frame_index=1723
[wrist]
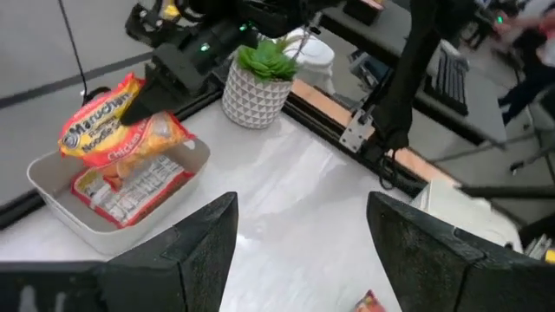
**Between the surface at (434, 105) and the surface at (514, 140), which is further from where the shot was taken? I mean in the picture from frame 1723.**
surface at (514, 140)

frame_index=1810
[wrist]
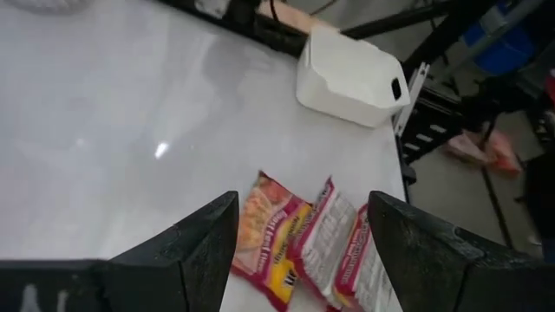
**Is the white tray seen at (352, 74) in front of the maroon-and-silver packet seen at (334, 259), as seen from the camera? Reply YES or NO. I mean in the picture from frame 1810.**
NO

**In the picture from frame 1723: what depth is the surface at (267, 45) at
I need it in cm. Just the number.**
54.0

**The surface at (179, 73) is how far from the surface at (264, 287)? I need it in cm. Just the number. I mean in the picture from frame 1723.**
31.1

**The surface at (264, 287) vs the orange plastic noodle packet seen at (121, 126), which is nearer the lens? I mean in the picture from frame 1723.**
orange plastic noodle packet seen at (121, 126)

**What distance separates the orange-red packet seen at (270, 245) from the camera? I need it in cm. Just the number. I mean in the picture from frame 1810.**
32.5

